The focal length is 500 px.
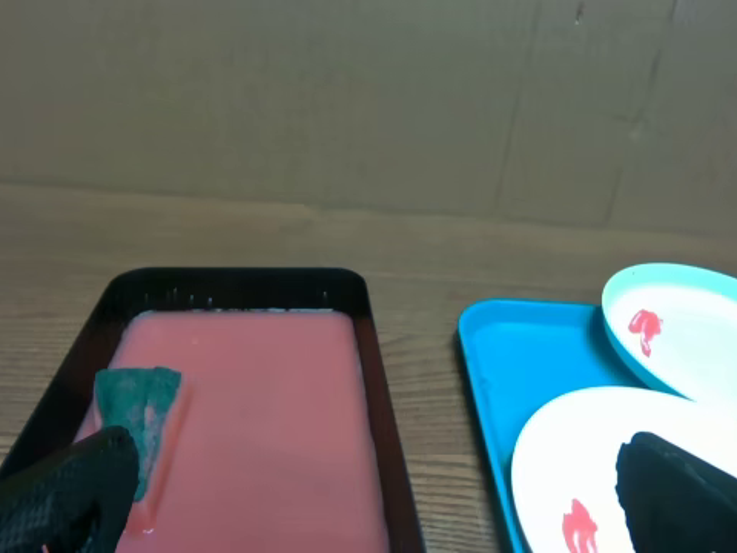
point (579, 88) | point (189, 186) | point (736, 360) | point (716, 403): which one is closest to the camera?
point (716, 403)

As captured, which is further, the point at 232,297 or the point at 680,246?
the point at 680,246

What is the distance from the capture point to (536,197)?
2.026ft

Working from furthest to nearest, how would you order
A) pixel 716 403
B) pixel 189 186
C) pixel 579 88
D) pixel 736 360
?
pixel 189 186 → pixel 579 88 → pixel 736 360 → pixel 716 403

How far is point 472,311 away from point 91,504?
353 mm

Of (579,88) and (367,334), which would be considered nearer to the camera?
(367,334)

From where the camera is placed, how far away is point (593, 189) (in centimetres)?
61.1

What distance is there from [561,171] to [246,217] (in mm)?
380

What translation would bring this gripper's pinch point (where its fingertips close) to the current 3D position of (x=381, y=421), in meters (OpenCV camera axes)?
(0.007, 0.054, 0.206)

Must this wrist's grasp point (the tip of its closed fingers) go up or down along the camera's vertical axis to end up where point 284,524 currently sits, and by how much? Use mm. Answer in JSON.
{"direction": "down", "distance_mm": 92}

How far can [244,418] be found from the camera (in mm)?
311

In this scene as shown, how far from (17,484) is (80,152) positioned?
0.641 metres

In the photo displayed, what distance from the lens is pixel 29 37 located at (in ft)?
1.797

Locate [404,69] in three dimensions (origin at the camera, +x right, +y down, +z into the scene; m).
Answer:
(0.041, -0.229, 0.552)

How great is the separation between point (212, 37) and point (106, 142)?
0.602 ft

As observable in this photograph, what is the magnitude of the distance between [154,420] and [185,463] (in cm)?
3.2

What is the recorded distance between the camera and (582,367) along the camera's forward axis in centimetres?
37.7

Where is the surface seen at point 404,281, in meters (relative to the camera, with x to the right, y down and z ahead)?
(0.035, 0.005, 0.474)

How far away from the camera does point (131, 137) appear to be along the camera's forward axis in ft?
1.956

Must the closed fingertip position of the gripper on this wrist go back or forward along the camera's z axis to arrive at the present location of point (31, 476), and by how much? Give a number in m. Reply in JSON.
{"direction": "back", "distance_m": 0.024}

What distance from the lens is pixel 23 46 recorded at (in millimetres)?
552

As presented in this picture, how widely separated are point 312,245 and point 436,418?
0.846 ft

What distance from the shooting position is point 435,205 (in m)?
0.626

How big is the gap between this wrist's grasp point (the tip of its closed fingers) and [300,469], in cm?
20.6

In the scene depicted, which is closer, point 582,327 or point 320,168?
point 582,327

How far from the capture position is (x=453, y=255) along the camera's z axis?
1.733ft

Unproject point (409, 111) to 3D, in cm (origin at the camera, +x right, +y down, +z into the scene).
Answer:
(4.7, -19.0, 57.3)
